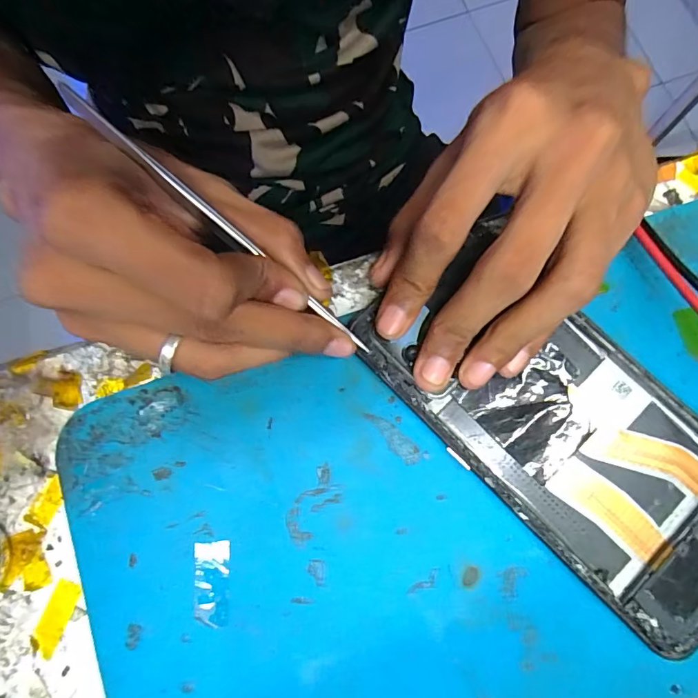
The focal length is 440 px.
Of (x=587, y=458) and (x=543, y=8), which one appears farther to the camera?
(x=543, y=8)

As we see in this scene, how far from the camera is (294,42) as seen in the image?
313 millimetres

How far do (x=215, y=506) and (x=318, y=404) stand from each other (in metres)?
0.053

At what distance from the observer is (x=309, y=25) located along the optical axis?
0.303 metres

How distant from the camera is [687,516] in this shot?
0.507 ft

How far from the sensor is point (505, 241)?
5.19 inches

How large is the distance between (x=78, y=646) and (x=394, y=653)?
0.365 feet

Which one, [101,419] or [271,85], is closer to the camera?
[101,419]

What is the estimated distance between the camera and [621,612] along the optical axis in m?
0.147

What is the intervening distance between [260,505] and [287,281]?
0.082m

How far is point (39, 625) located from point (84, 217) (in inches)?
5.72

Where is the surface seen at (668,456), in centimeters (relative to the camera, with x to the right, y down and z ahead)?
(11.6, 3.9, 16.0)

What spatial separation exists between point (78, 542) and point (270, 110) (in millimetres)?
320

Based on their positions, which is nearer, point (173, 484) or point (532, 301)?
point (532, 301)

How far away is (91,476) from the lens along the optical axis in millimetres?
164

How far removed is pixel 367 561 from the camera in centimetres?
15.8

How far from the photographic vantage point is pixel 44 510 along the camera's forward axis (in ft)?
0.538

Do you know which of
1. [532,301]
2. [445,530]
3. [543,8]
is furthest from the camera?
[543,8]

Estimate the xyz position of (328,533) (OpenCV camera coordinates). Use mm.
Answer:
(-7, 67, 160)

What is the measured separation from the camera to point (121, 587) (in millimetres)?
157

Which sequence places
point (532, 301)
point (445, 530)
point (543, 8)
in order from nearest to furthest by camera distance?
point (532, 301) → point (445, 530) → point (543, 8)

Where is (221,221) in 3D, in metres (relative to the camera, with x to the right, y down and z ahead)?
(-0.043, -0.043, 0.148)
